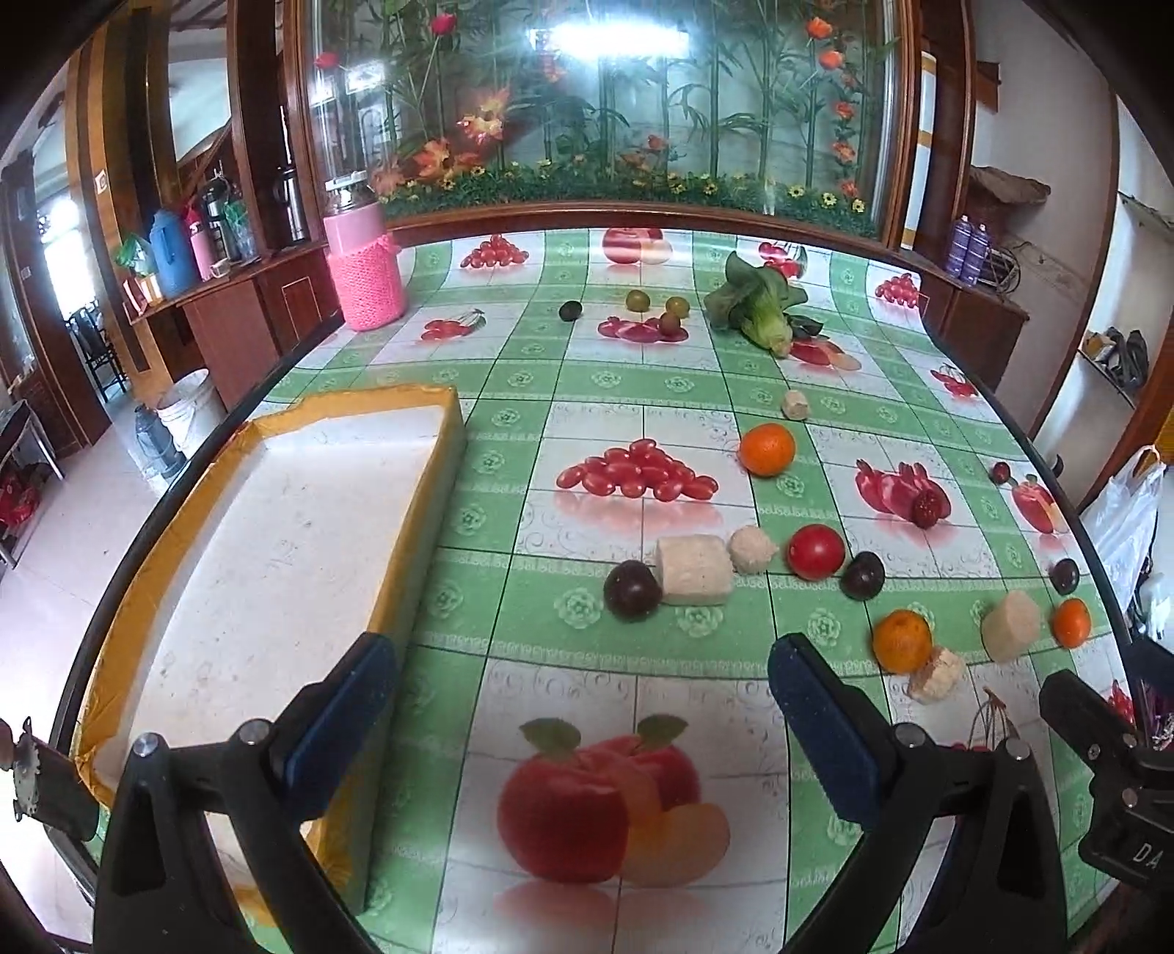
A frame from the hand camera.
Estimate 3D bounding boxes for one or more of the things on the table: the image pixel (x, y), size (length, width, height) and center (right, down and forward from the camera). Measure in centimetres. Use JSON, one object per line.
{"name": "orange fruit", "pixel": [902, 643], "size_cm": [2.8, 2.8, 2.7], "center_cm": [15.2, 8.0, 17.0]}
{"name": "beige crumbly chunk", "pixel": [690, 569], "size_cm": [3.4, 2.4, 2.9], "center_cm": [4.9, 4.7, 20.3]}
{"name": "red tomato", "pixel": [815, 552], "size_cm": [3.1, 2.2, 2.5], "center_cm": [11.7, 4.1, 21.3]}

